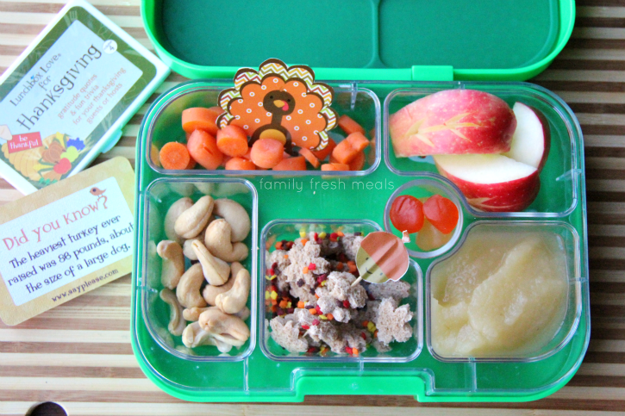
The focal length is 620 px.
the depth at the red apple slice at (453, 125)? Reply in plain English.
In this image, the depth of the red apple slice at (453, 125) is roughly 297 millimeters.
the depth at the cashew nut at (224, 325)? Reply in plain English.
In this image, the depth of the cashew nut at (224, 325) is roughly 287 millimeters.
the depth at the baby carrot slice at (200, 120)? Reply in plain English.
In this image, the depth of the baby carrot slice at (200, 120) is roughly 303 millimeters.
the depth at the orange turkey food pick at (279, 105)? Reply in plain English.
In this image, the depth of the orange turkey food pick at (279, 105) is roughly 292 millimeters.
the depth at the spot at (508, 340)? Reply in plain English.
In this image, the depth of the spot at (508, 340) is roughly 292 millimeters.
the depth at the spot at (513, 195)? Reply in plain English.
In this image, the depth of the spot at (513, 195) is roughly 297 millimeters.
